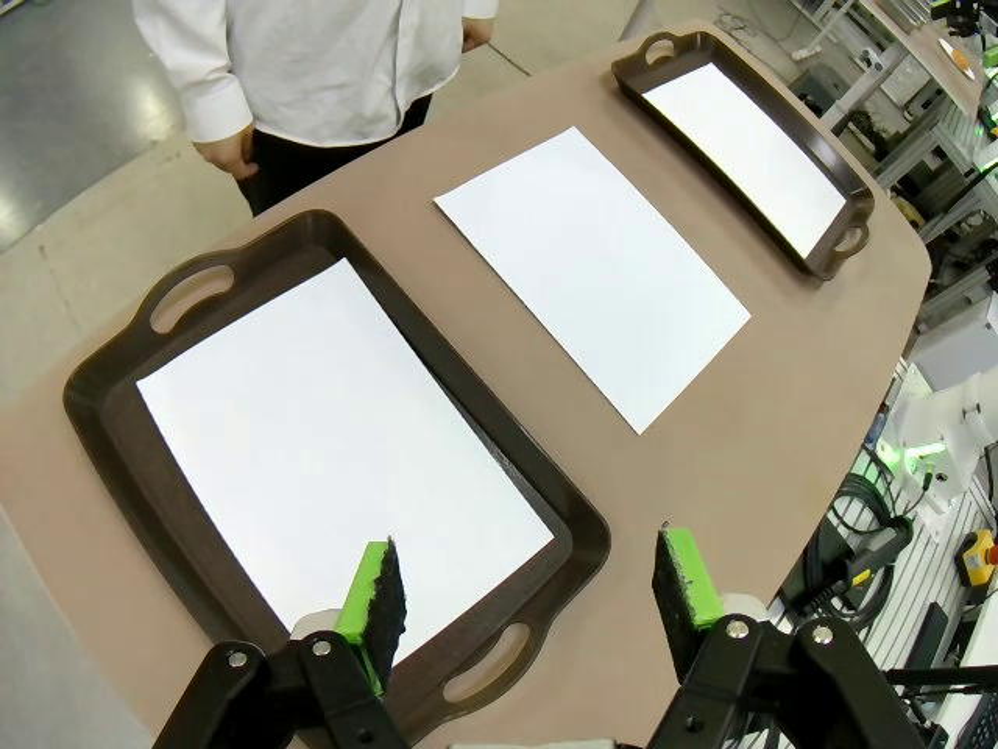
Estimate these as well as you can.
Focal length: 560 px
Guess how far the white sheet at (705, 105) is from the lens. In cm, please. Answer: 68.7 cm
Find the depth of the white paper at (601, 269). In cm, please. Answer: 54.9 cm
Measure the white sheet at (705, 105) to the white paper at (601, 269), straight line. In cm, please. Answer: 35.8 cm
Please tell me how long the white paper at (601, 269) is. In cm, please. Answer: 29.3 cm
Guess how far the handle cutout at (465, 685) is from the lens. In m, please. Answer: 0.387 m
